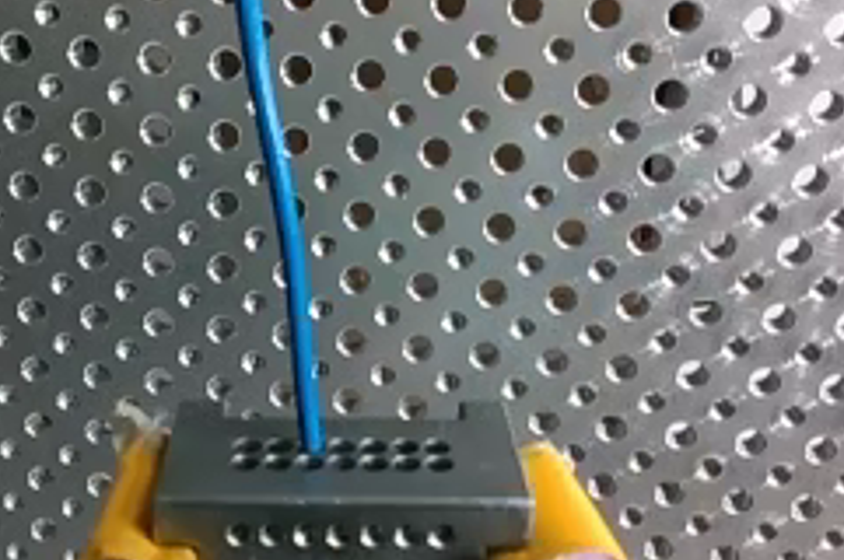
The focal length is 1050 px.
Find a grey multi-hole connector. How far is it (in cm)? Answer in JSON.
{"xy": [390, 509], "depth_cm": 12.2}
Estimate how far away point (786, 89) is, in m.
0.277
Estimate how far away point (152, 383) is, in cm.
33.3
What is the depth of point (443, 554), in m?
0.125
